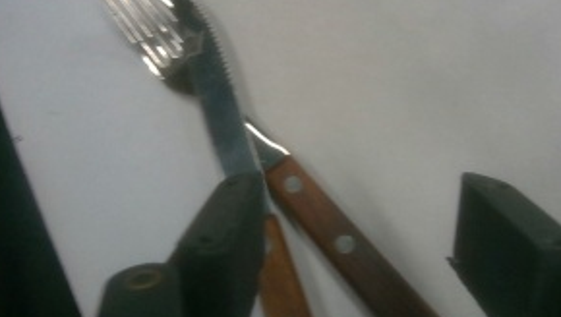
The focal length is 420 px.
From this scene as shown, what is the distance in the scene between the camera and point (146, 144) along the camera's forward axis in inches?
6.68

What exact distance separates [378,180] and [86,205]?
0.110 meters

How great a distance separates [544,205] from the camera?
0.136m

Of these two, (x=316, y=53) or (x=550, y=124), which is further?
(x=316, y=53)

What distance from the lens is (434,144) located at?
0.493 feet

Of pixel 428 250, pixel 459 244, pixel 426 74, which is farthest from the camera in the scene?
pixel 426 74

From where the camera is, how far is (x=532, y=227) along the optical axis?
68 mm

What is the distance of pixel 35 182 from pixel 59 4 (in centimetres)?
8.3

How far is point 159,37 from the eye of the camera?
186 mm

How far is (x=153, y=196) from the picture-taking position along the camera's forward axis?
162 mm

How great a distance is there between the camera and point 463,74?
0.516 feet

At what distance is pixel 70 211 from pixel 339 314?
10.7 centimetres

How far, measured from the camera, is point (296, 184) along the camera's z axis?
0.147 m

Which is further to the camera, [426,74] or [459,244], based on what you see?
[426,74]

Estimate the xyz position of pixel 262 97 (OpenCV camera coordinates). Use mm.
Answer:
(-7, -24, 168)

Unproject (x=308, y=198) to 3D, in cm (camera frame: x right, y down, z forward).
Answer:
(1.0, 1.4, 14.4)

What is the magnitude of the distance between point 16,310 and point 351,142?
14.1cm

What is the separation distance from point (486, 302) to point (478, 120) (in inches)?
3.47

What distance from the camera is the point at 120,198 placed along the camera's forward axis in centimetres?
16.4

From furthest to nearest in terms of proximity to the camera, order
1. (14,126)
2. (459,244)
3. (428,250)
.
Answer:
(14,126) → (428,250) → (459,244)

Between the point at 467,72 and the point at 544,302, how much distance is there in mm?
113

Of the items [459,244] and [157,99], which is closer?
[459,244]

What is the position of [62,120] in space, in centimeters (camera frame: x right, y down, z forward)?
(-8.7, -1.5, 17.9)
